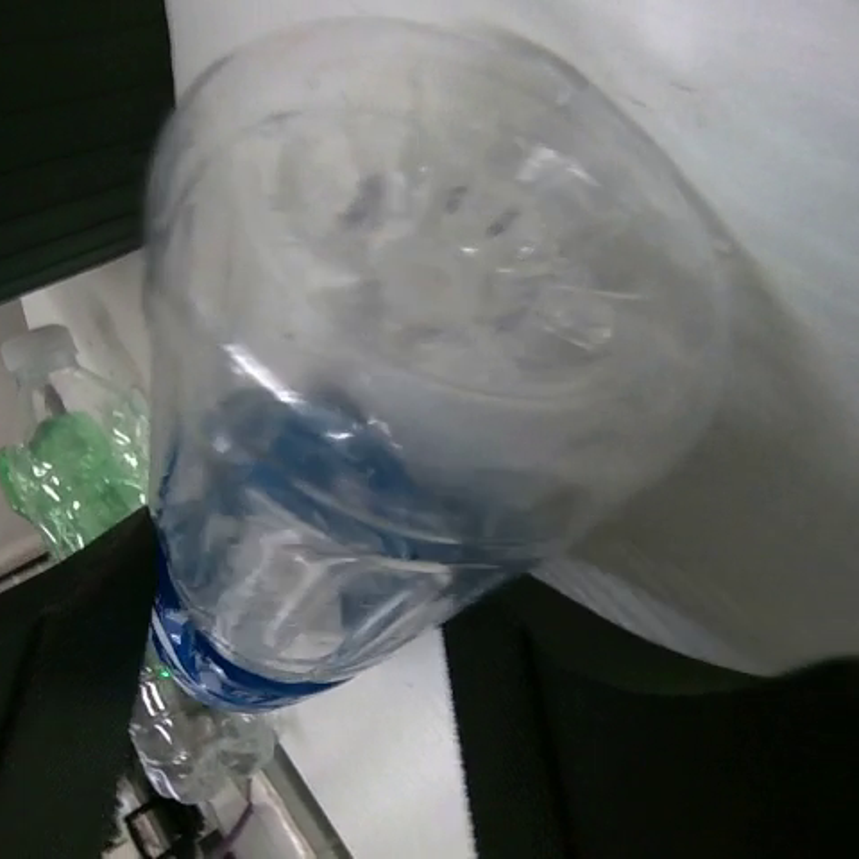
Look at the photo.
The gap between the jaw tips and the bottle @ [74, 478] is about 25 centimetres.
